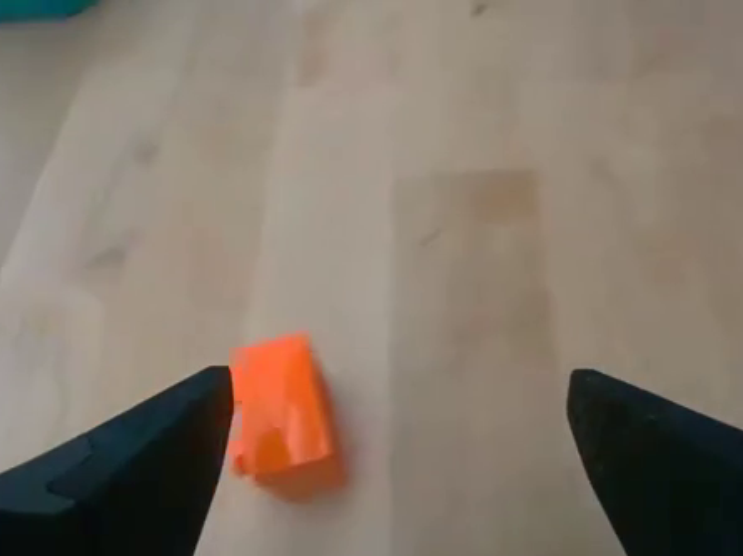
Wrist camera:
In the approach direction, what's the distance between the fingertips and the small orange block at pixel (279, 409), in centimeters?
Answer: 1.4
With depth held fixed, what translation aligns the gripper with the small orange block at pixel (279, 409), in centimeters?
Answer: 2.7 left, 1.0 down
